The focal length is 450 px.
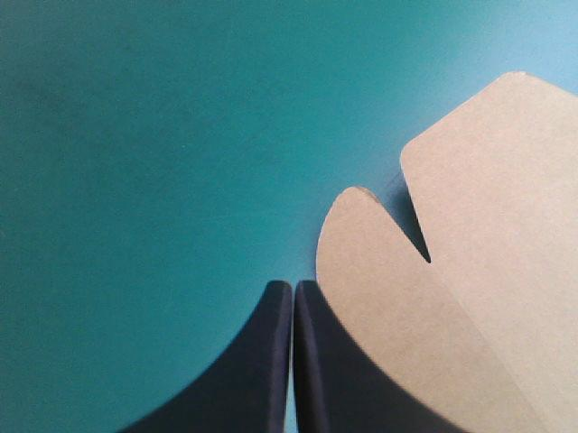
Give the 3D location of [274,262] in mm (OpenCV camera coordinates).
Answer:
(-13, 62, 414)

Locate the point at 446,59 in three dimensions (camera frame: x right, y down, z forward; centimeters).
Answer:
(17.0, -14.5, 48.1)

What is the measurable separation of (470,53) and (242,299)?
0.35 m

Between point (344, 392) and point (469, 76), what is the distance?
0.47 metres

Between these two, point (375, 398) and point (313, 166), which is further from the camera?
point (313, 166)

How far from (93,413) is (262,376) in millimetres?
379

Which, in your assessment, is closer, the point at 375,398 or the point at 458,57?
the point at 375,398

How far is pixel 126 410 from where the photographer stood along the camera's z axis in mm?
380

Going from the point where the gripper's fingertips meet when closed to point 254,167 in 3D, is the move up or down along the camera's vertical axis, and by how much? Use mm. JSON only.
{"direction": "up", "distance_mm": 61}

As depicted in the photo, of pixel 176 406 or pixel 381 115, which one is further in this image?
pixel 381 115

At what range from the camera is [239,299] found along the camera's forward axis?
15.91 inches

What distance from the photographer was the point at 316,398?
0.07 meters

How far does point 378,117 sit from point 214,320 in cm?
25.7

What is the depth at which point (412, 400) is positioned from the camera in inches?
2.72

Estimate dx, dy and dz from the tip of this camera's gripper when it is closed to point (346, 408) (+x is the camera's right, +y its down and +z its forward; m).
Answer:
(0.007, -0.001, -0.057)

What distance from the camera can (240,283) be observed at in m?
0.41

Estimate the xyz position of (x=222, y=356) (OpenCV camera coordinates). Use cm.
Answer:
(-1.2, 2.9, 8.0)

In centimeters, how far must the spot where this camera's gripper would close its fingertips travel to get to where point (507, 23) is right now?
49.8

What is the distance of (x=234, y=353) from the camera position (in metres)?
0.08

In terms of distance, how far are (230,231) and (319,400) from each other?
36.3cm

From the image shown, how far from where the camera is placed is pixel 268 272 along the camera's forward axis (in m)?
0.41

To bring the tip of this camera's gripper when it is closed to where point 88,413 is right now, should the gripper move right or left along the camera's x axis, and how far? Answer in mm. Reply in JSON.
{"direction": "left", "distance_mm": 171}

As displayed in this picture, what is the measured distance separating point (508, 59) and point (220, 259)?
0.37m

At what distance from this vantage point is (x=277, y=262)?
1.357ft

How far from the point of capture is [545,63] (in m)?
0.48
